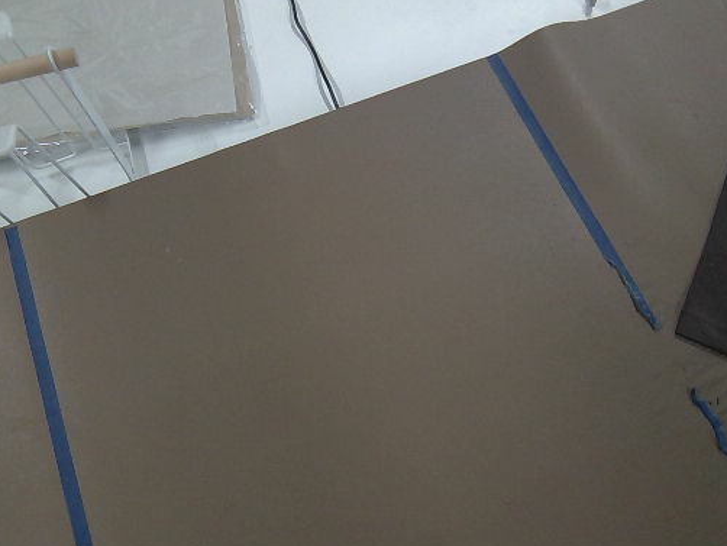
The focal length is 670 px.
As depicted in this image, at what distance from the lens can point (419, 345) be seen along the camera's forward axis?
46.8 cm

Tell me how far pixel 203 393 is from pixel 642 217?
13.44 inches

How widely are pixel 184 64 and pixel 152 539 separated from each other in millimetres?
459

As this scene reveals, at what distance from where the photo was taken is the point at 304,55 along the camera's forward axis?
2.274 ft

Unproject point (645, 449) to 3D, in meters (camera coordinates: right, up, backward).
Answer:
(0.184, -0.116, -0.436)

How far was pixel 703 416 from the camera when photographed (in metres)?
0.444

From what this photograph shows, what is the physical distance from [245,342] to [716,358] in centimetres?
32.4

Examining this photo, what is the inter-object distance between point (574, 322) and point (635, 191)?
117mm

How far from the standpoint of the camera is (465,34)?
69.9 cm

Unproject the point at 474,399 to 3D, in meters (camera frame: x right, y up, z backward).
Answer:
(0.075, -0.085, -0.452)

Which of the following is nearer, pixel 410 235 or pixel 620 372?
pixel 620 372

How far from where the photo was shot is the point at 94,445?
44.6cm

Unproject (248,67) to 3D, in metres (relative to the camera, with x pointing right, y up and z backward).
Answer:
(-0.116, 0.207, -0.689)

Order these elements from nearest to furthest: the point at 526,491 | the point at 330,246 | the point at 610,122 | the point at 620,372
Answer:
the point at 526,491 → the point at 620,372 → the point at 330,246 → the point at 610,122

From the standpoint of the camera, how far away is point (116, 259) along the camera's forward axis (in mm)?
498

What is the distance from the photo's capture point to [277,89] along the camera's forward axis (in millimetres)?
678

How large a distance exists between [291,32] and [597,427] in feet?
1.620

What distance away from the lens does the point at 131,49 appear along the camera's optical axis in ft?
2.267

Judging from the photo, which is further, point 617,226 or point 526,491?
point 617,226

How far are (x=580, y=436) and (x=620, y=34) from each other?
0.337 m

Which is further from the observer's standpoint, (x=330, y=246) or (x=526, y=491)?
(x=330, y=246)

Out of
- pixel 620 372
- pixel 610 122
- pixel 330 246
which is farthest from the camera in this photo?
pixel 610 122

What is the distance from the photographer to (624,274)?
0.484m
